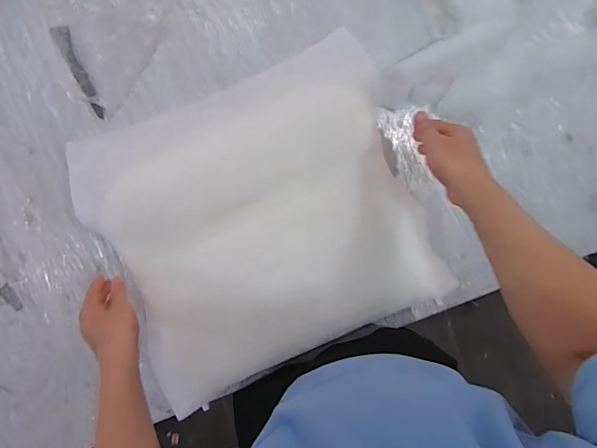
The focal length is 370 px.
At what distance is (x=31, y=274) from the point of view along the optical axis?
0.619 meters

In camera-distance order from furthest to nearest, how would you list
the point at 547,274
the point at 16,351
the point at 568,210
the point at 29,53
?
the point at 568,210 → the point at 16,351 → the point at 29,53 → the point at 547,274

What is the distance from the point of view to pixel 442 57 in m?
0.655

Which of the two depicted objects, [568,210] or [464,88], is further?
[568,210]

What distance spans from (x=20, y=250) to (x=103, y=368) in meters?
0.315

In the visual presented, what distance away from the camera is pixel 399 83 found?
0.663 meters

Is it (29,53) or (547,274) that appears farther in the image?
(29,53)

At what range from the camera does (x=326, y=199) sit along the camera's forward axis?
22.85 inches

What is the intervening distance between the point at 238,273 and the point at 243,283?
0.018 meters

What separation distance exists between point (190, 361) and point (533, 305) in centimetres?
46.9

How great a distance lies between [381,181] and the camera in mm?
623

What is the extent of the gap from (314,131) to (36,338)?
2.013 feet

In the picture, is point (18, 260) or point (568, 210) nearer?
point (18, 260)

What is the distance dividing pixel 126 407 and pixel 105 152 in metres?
0.386

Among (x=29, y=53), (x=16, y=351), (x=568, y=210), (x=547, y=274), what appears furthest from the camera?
(x=568, y=210)

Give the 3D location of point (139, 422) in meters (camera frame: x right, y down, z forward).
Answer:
(-0.198, 0.246, 0.441)

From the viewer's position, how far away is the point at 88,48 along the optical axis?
0.552 metres

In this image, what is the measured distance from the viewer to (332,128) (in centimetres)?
58.9

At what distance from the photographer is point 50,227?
61.5 cm

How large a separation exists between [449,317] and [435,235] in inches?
33.42

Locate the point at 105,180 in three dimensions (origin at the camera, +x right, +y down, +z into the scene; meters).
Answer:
(-0.315, -0.070, 0.572)

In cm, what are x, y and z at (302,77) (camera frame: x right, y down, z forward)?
(0.2, -23.9, 61.0)

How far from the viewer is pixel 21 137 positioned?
0.582 meters
